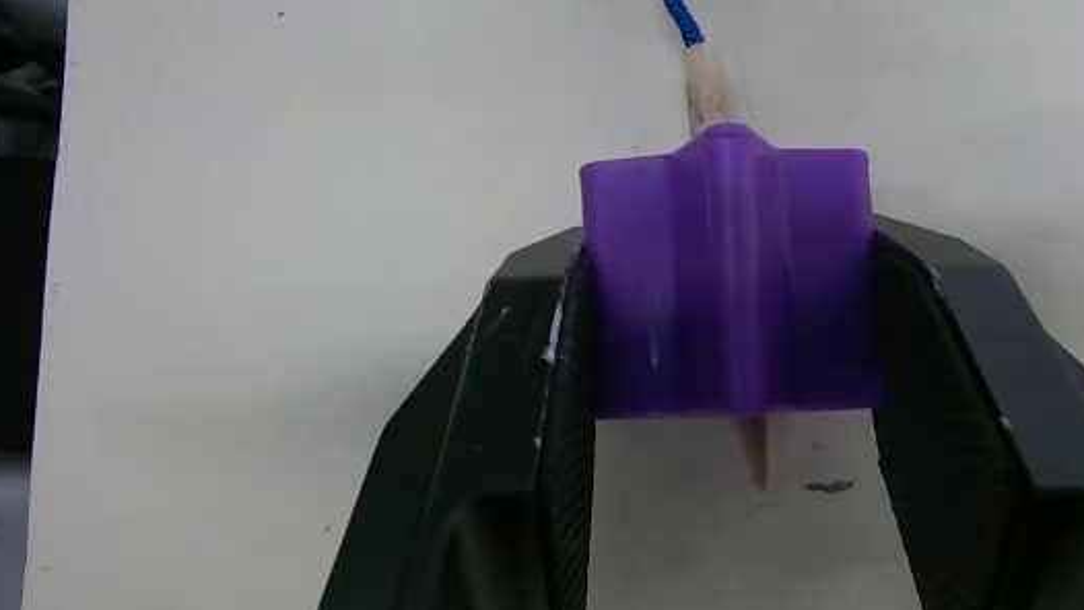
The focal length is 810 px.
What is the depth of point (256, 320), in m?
0.11
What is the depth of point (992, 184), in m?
0.11
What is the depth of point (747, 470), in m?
0.10
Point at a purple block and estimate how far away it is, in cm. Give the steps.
Pixel: (732, 240)
Endpoints: (723, 126), (739, 412)
Apparent size = sqrt((739 - 723)^2 + (412 - 126)^2) = 286 px
Physical size ≈ 2.9 cm
Depth = focal length * physical size / apparent size = 810 * 2.9 / 286 = 8.2 cm
